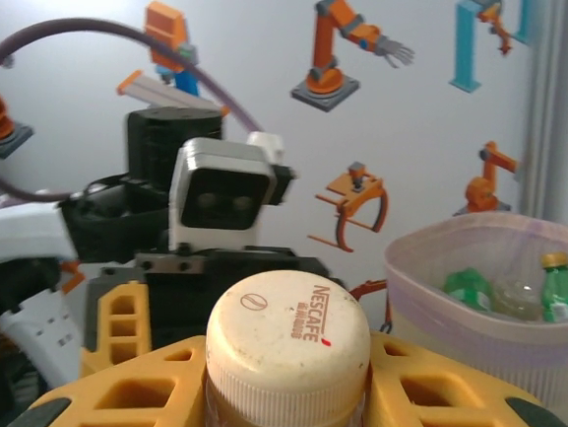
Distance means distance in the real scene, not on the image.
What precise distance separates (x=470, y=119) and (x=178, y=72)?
548 mm

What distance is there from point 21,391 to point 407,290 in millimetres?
771

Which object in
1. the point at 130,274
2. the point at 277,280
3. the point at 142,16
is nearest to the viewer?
the point at 277,280

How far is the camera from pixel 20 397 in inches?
29.33

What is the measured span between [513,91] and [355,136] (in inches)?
12.39

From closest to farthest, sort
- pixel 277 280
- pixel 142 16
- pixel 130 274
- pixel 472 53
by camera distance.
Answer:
pixel 277 280 < pixel 130 274 < pixel 142 16 < pixel 472 53

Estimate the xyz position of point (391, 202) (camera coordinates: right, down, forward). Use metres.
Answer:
(0.215, -0.022, 0.779)

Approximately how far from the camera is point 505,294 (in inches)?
21.97

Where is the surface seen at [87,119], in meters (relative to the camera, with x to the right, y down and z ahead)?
(-0.341, -0.162, 0.667)

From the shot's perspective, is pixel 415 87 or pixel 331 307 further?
pixel 415 87

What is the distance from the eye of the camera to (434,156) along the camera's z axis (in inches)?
29.82

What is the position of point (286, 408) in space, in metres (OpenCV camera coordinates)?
(0.000, 0.033, 0.065)

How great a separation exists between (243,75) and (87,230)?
461 mm

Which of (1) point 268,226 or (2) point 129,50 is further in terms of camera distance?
(1) point 268,226

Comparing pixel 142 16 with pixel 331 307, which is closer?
pixel 331 307

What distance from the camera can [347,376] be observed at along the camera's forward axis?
0.219 feet

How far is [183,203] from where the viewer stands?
7.49 inches

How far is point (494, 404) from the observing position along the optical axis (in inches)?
2.40

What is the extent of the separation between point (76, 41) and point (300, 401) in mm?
729

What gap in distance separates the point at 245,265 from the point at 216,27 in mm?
553

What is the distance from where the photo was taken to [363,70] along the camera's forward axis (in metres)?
0.693

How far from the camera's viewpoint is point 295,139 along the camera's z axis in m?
0.719

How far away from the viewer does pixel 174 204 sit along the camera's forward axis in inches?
7.83
